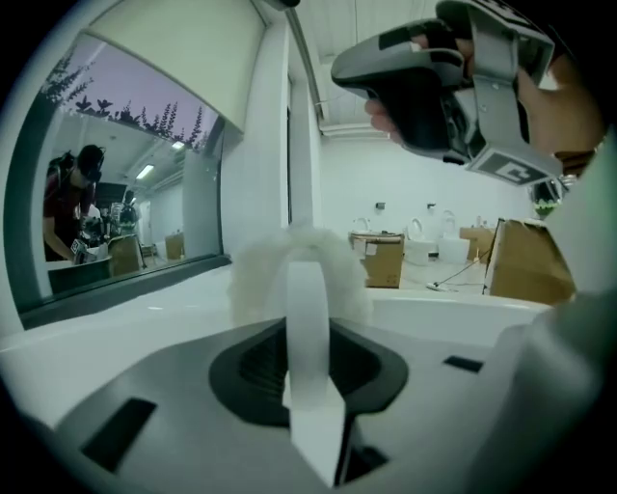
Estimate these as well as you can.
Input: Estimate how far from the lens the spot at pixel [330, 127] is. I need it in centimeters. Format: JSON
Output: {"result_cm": 219.4}
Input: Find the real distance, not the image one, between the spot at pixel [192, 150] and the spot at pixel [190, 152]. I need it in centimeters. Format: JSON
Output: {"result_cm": 3.8}
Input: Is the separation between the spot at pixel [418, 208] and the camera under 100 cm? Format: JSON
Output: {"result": false}
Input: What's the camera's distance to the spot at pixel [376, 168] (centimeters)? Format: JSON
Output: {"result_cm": 248.4}
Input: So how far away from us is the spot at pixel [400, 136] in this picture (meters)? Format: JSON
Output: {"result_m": 0.095}
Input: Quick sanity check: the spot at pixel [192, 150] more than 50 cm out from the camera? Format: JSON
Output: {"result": true}
